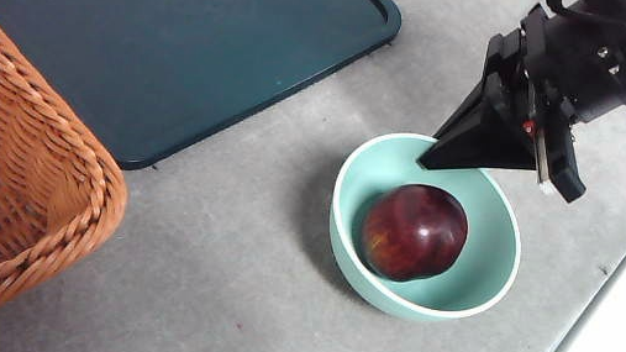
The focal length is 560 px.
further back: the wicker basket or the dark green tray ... The dark green tray
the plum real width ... 6.4cm
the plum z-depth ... 32.0cm
